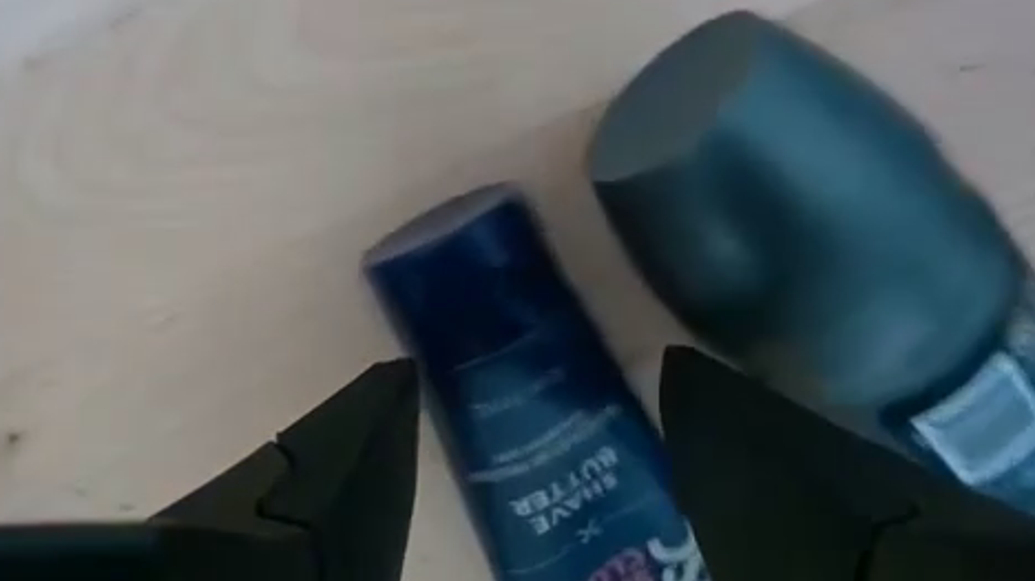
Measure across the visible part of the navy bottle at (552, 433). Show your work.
Physical size ≈ 3.2 cm
Opposite edges: (453, 476), (636, 398)
Apparent size = √((636 − 453)² + (476 − 398)²) = 199 px
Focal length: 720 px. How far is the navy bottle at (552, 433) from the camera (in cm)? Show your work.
Depth = focal length × physical size / apparent size = 720 × 3.2 / 199 = 11.6 cm
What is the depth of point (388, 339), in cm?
12.8
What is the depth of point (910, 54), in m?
0.125
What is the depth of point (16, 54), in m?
0.120
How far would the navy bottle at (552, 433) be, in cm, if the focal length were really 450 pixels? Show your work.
Depth = focal length × physical size / apparent size = 450 × 3.2 / 199 = 7.2 cm
